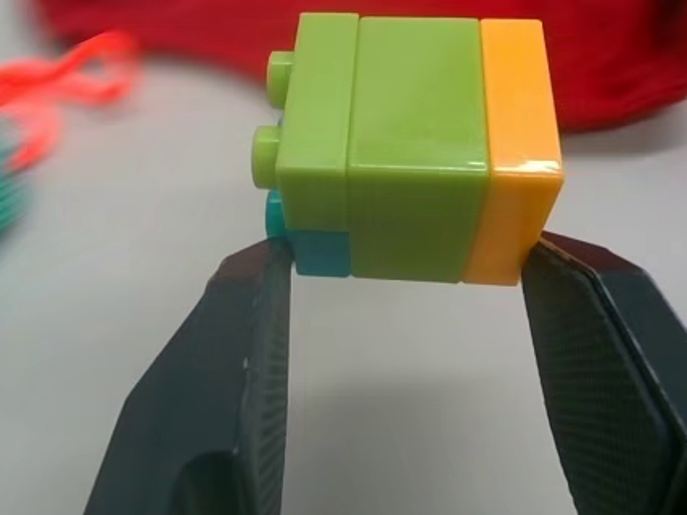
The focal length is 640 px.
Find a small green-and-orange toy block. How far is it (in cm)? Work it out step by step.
Position in the image: (409, 161)
Edges: (255, 141), (559, 154)
Size in pixels = sqrt((559 - 255)**2 + (154 - 141)**2) = 304 px
Physical size ~ 4.2 cm
Depth = focal length * physical size / size in pixels = 640 * 4.2 / 304 = 8.8 cm
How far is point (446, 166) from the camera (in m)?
0.08
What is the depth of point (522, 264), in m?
0.09
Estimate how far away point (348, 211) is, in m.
0.09
